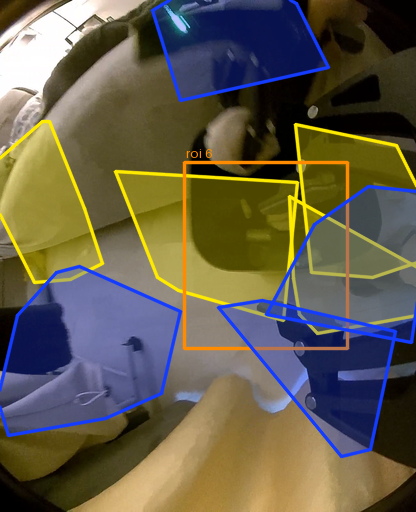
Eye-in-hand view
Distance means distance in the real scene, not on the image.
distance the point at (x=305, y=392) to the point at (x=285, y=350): 5.2 inches
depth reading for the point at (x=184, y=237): 21.9 inches
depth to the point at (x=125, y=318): 23.5 inches
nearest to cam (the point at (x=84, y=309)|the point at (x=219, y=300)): the point at (x=219, y=300)
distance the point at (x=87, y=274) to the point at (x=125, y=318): 11.4 inches
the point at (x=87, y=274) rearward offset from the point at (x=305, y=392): 13.5 inches
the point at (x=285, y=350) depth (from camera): 16.5 inches
